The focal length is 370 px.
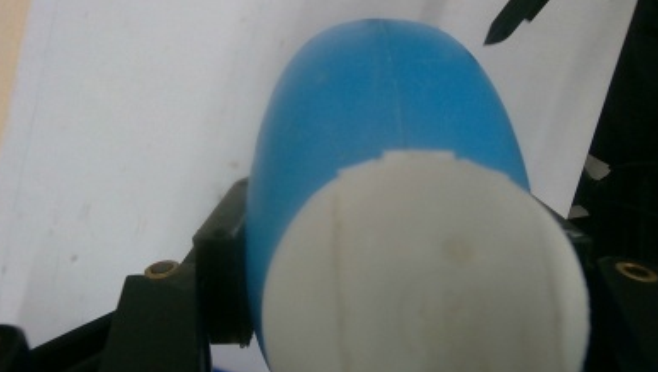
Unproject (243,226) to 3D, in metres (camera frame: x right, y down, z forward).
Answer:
(-0.020, 0.009, 0.086)

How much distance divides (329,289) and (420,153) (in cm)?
2.9

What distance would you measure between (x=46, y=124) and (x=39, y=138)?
0.046 ft

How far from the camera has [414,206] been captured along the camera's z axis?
6.2 centimetres

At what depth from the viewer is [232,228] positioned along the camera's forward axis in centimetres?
8.5

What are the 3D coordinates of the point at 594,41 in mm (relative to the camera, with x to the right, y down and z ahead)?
(220, -120, 299)

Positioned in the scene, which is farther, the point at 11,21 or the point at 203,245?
the point at 11,21

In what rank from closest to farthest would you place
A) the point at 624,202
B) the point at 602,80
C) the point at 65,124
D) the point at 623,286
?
the point at 623,286 → the point at 602,80 → the point at 65,124 → the point at 624,202

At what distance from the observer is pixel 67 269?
0.34m

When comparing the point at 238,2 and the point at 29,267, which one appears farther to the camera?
the point at 29,267

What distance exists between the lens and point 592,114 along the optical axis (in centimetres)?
30.2

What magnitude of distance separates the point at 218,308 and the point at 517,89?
0.31 m

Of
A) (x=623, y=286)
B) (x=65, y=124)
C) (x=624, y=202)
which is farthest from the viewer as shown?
(x=624, y=202)

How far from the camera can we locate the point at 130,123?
33.1cm

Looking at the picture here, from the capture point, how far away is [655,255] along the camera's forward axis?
1.296 feet

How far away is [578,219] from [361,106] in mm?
488

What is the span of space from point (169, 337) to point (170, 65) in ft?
1.03

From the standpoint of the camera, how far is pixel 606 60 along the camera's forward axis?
0.30m

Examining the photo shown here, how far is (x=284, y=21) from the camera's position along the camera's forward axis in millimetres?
317

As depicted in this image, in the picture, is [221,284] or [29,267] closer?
[221,284]

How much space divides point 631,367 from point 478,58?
0.29m

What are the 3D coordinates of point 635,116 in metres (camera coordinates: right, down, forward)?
(0.343, -0.078, 0.403)

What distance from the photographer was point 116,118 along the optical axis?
1.090 ft
